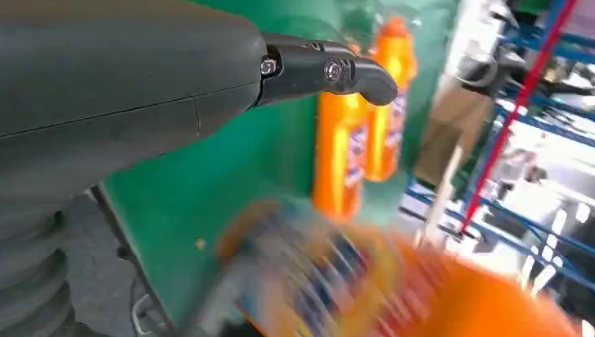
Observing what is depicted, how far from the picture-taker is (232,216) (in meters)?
0.445

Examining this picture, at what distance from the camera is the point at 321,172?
0.543 meters

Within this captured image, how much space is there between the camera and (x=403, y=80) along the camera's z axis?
546mm

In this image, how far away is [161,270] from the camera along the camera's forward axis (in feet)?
1.259

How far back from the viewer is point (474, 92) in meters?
1.019

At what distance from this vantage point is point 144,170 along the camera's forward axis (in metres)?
0.316
